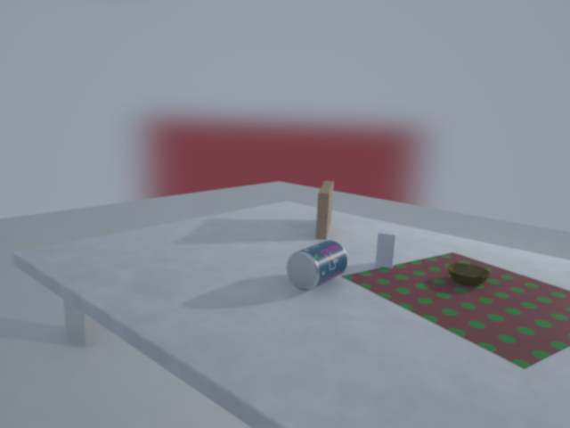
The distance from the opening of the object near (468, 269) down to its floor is 0.9 inches.
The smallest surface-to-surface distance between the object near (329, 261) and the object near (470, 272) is 8.1 inches.
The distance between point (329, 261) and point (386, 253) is 7.4 inches.
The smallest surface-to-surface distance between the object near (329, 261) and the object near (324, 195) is 9.4 inches.
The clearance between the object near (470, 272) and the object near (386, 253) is 4.3 inches.
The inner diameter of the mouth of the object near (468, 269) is 3.1 inches.
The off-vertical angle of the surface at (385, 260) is 0 degrees.
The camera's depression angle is 13 degrees.
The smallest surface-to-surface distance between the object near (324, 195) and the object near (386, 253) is 7.7 inches.
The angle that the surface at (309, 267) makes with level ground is 89 degrees.
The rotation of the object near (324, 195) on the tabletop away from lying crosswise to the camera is 81 degrees.
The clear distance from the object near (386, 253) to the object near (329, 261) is 4.4 inches.
